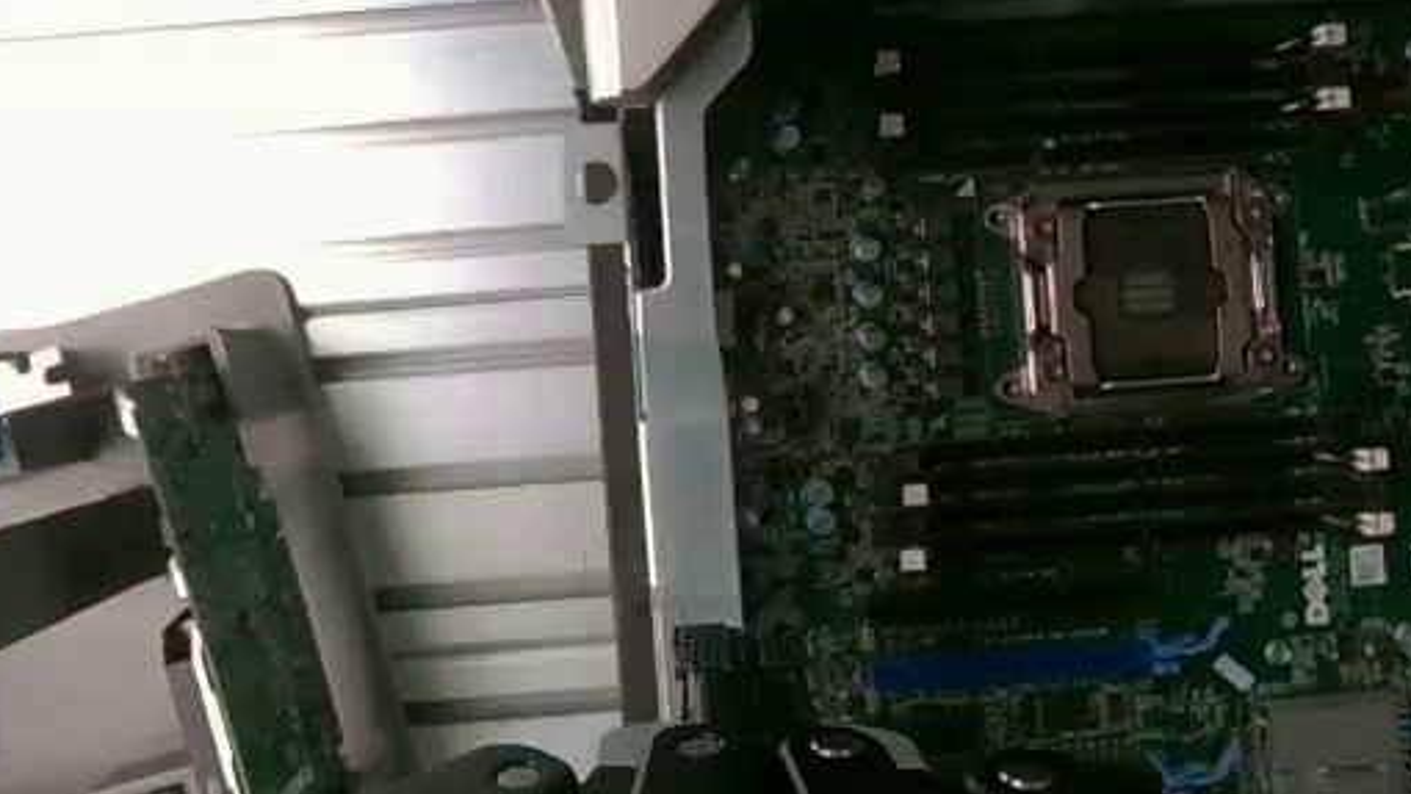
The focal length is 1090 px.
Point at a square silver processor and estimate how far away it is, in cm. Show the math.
Pixel: (1146, 272)
Edges: (1021, 303), (1275, 278)
Apparent size = sqrt((1275 - 1021)^2 + (303 - 278)^2) = 255 px
True size ≈ 8.5 cm
Depth = focal length * true size / apparent size = 1090 * 8.5 / 255 = 36.3 cm
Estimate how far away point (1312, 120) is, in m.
0.352
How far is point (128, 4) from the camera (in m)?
0.376
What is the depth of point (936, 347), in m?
0.352
